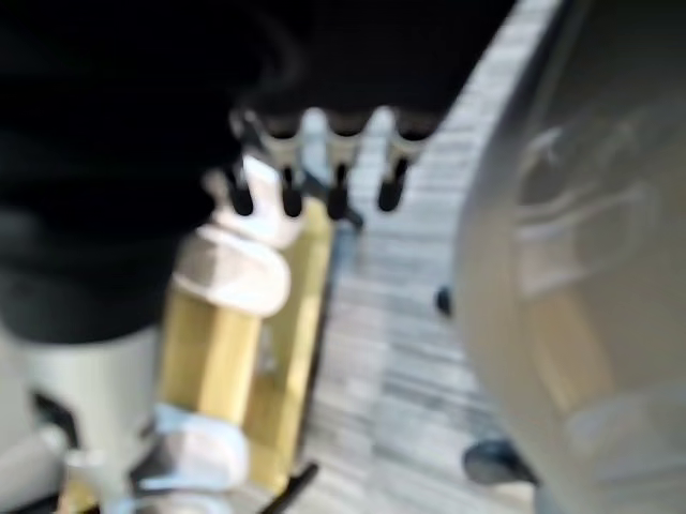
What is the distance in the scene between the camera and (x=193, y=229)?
101 mm

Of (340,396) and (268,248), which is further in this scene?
(340,396)

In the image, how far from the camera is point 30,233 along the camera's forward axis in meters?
0.081

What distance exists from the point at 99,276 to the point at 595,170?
0.159 metres

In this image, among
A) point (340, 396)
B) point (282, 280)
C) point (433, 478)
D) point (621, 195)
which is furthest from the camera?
point (340, 396)

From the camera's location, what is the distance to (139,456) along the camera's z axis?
177mm

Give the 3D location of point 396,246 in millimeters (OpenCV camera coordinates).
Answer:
(146, -56, 707)

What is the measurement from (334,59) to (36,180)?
0.070 m

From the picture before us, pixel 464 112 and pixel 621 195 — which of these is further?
pixel 464 112

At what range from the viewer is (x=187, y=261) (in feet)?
1.597

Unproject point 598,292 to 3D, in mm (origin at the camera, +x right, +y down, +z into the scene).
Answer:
(95, 7, 118)

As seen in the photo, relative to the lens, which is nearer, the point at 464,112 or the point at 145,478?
the point at 145,478

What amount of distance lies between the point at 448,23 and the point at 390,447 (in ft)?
2.454

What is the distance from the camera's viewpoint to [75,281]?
9.7 centimetres

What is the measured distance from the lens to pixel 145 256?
9.9 centimetres

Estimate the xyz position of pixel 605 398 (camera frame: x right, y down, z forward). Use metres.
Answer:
(0.097, 0.043, 0.117)

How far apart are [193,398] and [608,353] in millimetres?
541

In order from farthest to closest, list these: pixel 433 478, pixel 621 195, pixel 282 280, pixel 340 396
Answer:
pixel 340 396, pixel 433 478, pixel 282 280, pixel 621 195

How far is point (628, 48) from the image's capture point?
98 mm

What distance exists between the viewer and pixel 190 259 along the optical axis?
1.597ft

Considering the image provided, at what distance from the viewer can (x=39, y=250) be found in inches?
3.32

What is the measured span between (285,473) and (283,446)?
54 millimetres

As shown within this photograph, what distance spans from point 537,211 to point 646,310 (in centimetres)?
4.9
